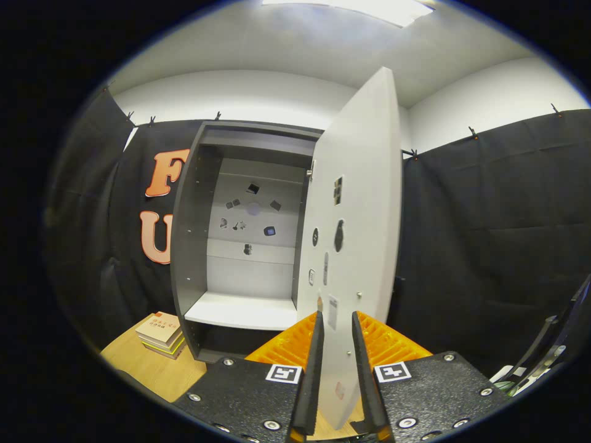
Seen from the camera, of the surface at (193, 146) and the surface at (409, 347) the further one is the surface at (193, 146).
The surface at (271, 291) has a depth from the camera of 75.4 cm.
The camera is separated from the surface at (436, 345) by 67.5 cm.
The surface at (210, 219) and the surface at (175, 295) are 39.4 cm apart.
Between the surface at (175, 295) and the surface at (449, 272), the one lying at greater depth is the surface at (449, 272).
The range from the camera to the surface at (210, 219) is 75.5 cm.
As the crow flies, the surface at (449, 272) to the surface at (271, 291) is 86.6 cm.
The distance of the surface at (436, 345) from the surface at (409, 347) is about 112.2 cm.
